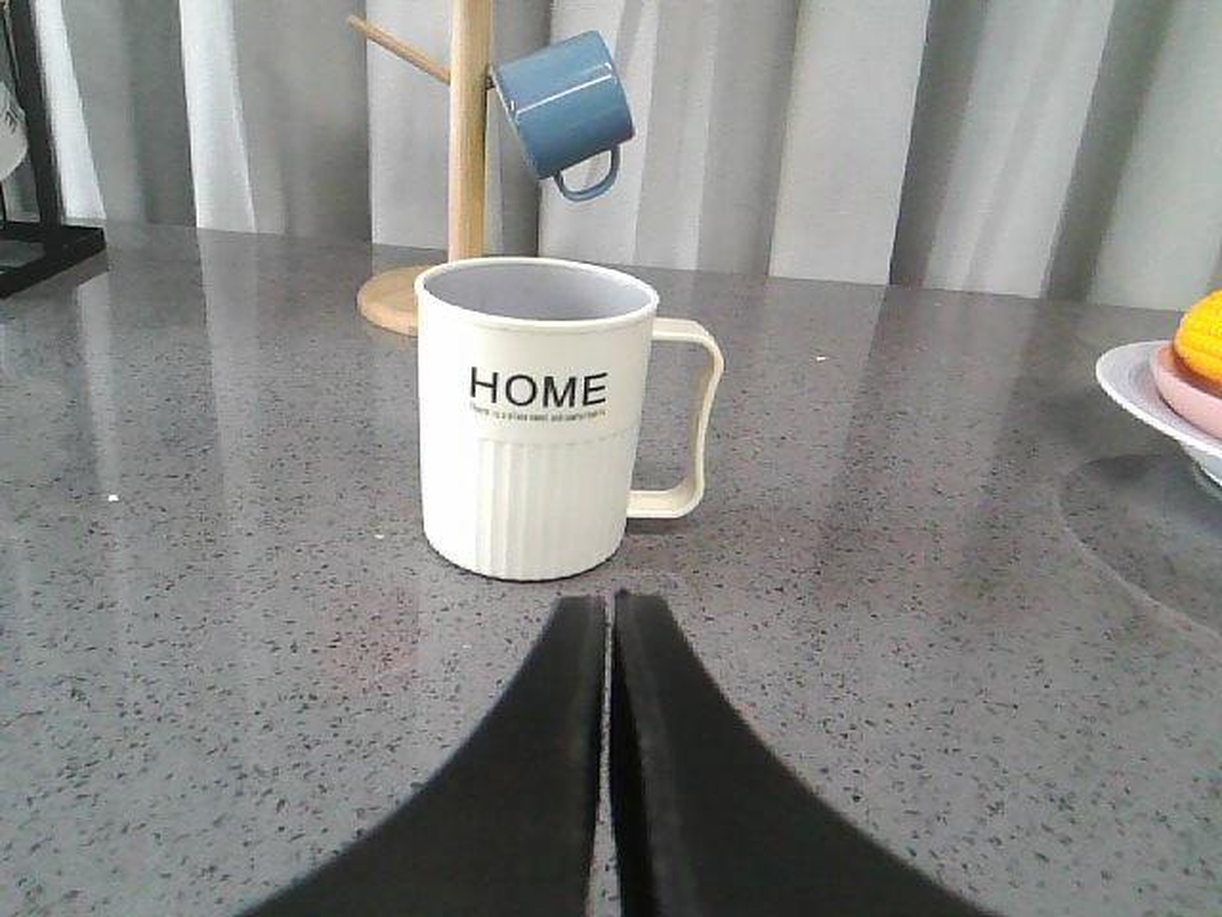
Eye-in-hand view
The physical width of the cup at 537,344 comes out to 10.3 cm.
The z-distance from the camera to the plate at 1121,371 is 48.1 cm.
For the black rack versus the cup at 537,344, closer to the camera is the cup.
